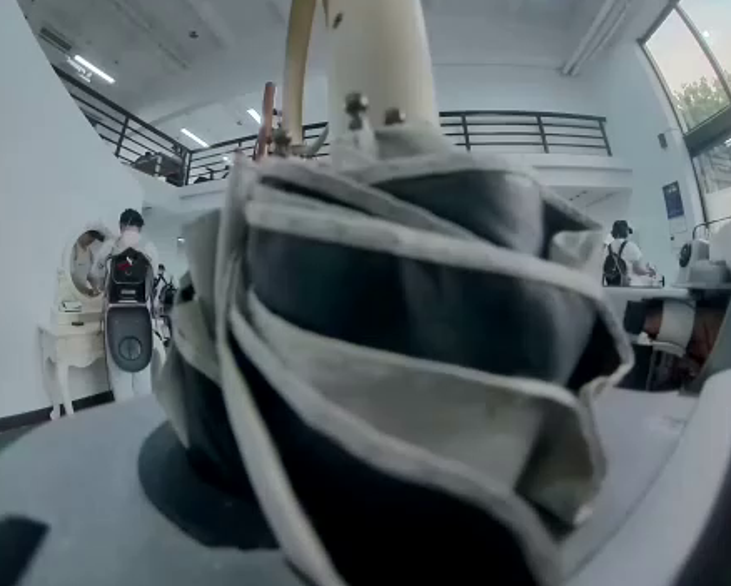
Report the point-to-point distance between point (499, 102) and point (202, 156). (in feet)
~18.1 ft
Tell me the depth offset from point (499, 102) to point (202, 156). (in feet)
~1.9 ft
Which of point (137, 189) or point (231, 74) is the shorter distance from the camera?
Point (137, 189)
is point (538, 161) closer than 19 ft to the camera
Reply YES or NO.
YES
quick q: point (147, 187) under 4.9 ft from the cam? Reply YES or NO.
NO
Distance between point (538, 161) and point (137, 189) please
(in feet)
~16.8 ft
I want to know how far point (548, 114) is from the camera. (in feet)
~10.0 ft
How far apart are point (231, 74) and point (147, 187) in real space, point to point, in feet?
~9.3 ft
